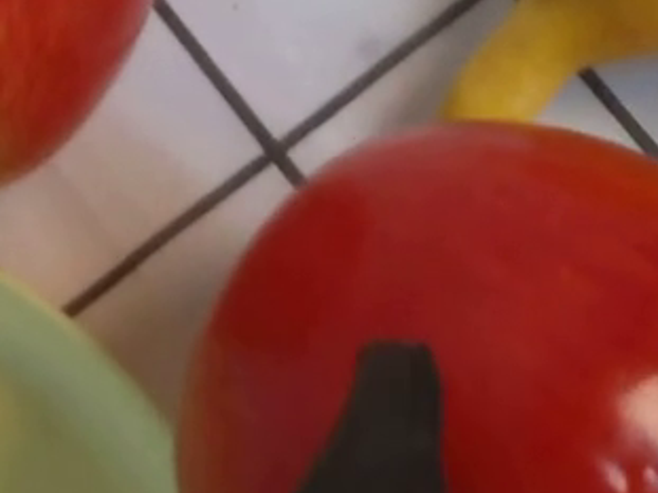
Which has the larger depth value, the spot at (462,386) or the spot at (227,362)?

The spot at (227,362)

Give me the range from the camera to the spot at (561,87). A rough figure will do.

About 8 in

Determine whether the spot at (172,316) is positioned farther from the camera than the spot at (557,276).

Yes

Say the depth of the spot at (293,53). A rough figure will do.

About 8 in

